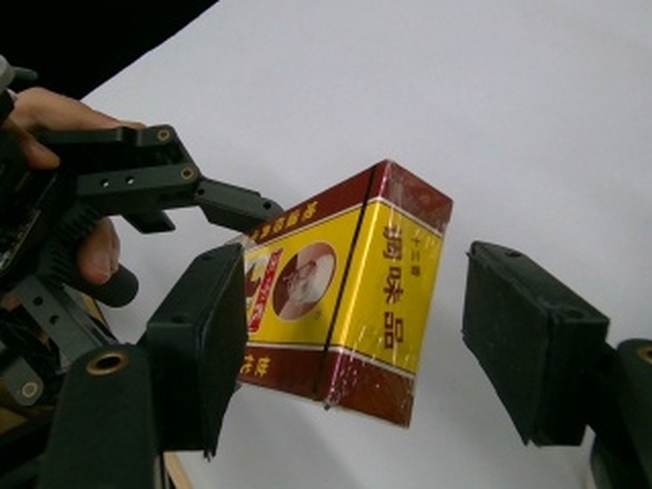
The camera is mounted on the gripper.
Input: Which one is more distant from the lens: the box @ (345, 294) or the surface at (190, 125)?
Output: Looks like the surface at (190, 125).
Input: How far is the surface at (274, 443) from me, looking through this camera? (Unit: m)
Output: Looks like 0.262 m.
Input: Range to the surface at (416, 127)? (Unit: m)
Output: That's 0.354 m.
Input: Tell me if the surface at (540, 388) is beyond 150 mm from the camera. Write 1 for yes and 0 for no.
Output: 0
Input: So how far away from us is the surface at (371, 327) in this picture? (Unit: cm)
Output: 9.9 cm from the camera.
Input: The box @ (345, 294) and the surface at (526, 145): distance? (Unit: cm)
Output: Just about 27.4 cm.
